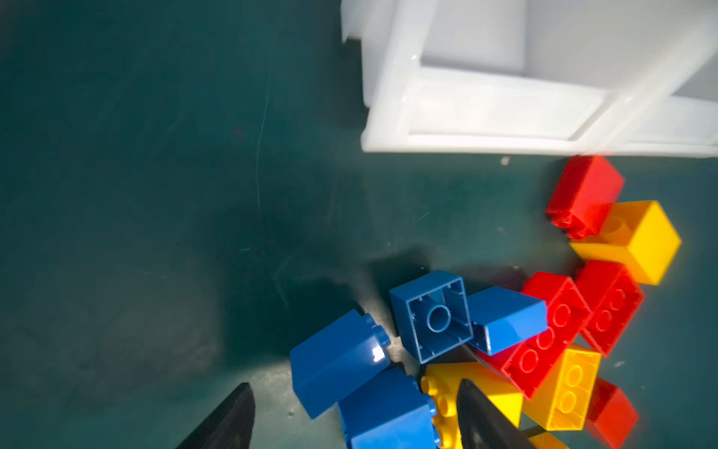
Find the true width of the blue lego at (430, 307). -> 1.4 in
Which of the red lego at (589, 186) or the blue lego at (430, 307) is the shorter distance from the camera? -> the blue lego
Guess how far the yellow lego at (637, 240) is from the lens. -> 5.7 in
